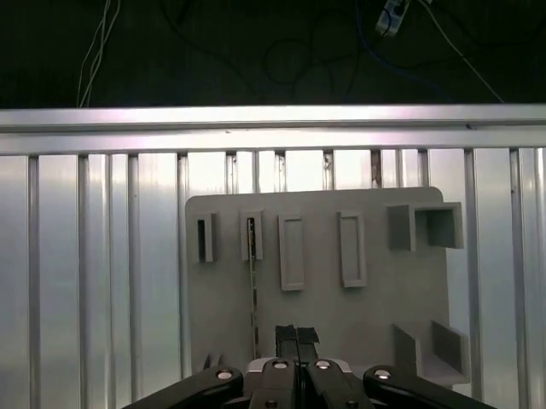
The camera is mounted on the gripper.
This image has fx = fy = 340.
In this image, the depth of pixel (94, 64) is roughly one hundred ten centimetres.
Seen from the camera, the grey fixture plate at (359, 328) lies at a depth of twenty-seven centimetres.
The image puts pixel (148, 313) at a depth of twenty-seven centimetres.
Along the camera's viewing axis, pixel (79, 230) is twenty-seven centimetres out.
